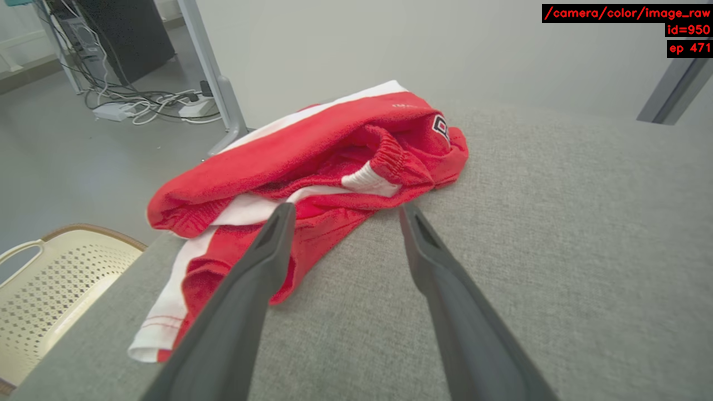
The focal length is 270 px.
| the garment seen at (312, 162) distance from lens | 18 cm |
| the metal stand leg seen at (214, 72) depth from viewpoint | 82 cm |
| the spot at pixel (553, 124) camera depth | 26 cm |
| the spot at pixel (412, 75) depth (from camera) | 60 cm |
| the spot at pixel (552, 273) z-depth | 14 cm |
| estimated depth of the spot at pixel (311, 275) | 16 cm |
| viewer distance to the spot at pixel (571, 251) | 15 cm |
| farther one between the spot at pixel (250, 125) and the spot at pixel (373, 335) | the spot at pixel (250, 125) |
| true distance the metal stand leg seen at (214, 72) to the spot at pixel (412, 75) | 60 cm |
